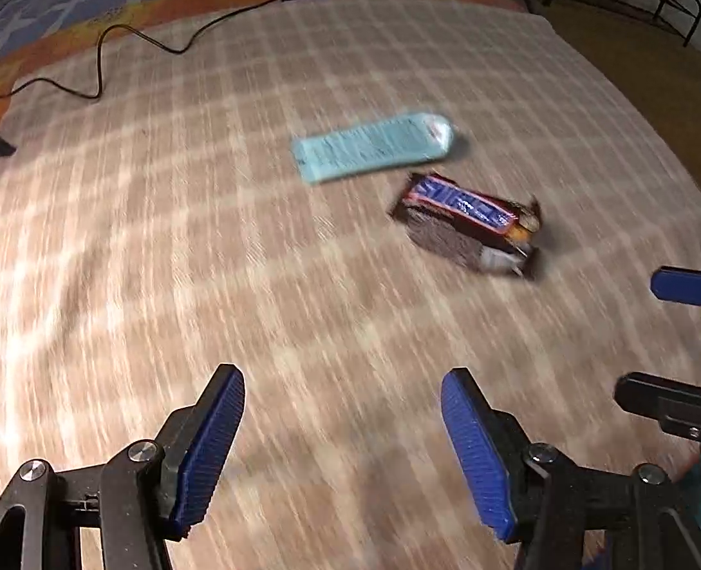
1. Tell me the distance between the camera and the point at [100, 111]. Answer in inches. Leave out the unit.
9.7
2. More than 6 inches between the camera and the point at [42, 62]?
Yes
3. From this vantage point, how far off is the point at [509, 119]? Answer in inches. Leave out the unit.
11.0
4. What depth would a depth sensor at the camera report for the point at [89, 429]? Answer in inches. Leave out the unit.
5.9
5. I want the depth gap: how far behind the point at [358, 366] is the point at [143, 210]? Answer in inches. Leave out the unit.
1.1
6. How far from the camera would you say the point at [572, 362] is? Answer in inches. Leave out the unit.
7.5
